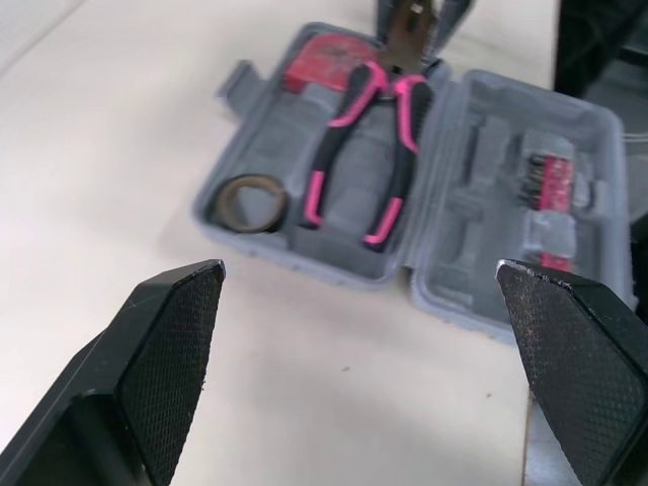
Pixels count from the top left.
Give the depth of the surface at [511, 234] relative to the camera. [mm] About 245 mm
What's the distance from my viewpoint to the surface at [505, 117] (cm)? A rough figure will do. About 29 cm
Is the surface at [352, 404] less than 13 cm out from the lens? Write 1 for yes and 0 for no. 0
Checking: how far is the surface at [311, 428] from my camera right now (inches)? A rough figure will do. About 7 in
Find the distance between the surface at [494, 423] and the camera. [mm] About 197 mm
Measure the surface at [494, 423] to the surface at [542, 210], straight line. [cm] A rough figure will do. About 13 cm
